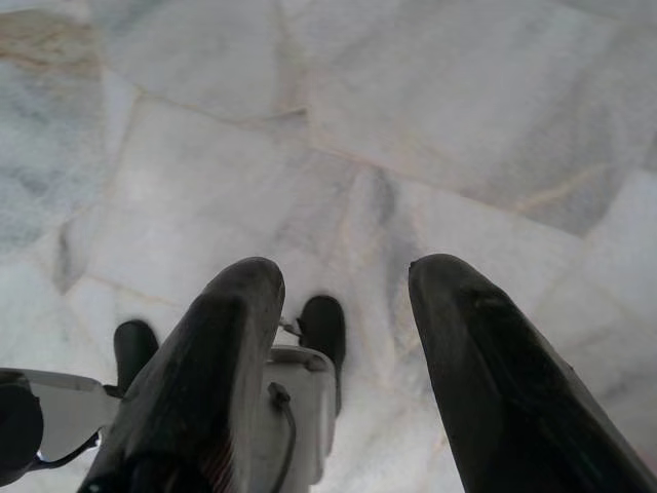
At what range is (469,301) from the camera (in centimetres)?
7.4

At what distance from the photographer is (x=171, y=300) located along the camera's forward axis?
0.68m

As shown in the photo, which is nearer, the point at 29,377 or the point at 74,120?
the point at 29,377

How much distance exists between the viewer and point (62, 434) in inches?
14.92

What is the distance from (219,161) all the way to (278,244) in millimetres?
168

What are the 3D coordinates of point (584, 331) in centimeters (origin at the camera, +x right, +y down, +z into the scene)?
(39.5, 13.5, 63.0)

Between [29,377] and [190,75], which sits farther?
[190,75]

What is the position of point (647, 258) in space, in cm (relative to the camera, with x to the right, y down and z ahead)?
(48.7, 2.3, 62.3)

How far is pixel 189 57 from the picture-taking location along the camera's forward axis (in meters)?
0.68

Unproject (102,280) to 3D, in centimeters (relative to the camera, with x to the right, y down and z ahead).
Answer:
(-37.7, 6.3, 69.2)

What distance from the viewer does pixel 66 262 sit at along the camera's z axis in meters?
0.70

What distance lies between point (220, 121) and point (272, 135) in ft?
0.30

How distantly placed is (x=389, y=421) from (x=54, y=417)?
45.9cm

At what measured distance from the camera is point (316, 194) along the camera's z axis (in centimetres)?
66.2

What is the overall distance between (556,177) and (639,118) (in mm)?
150

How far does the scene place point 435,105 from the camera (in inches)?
25.53

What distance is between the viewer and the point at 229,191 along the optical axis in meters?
0.67

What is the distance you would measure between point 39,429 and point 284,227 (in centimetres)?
40.5

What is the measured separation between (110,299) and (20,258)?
17.7cm

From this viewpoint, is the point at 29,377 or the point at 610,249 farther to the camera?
the point at 610,249

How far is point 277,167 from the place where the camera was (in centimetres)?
66.7
